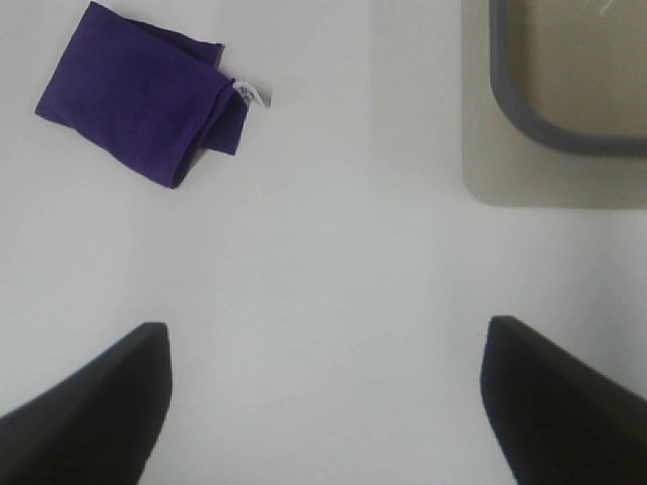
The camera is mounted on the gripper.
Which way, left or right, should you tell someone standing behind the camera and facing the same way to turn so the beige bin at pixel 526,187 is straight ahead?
right
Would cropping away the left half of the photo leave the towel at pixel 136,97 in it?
no
